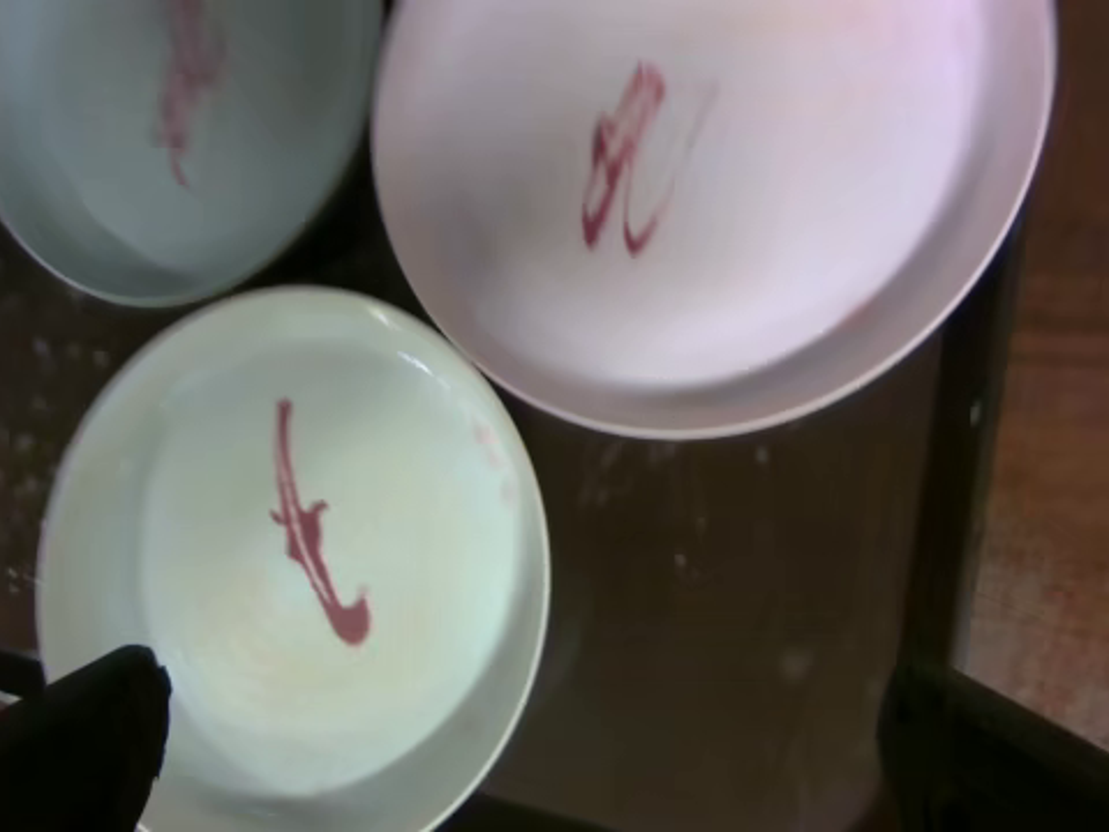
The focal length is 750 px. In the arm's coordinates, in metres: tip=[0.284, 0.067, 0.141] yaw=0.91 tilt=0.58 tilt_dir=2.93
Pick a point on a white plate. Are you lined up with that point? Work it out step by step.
White plate: at (299, 530)
Spot straight below the gripper: (651, 565)
Gap right in the picture: about -0.126 m
Gap up in the picture: about 0.009 m
Picture right, in the arm's axes = (cos(yaw), sin(yaw)) = (cos(0.91), sin(0.91)) = (0.614, 0.790)
Picture up, in the arm's axes = (-sin(yaw), cos(yaw)) = (-0.790, 0.614)
Move = gap right * picture right + gap up * picture up = -0.126 * (0.614, 0.790) + 0.009 * (-0.790, 0.614) = (-0.084, -0.094) m
Goal = tip + move = (0.284, 0.067) + (-0.084, -0.094) = (0.200, -0.027) m
Length of the move = sqrt((-0.084)^2 + (-0.094)^2) = 0.126 m
Lined up (within 0.02 m)? 0.126 >= 0.02, so no
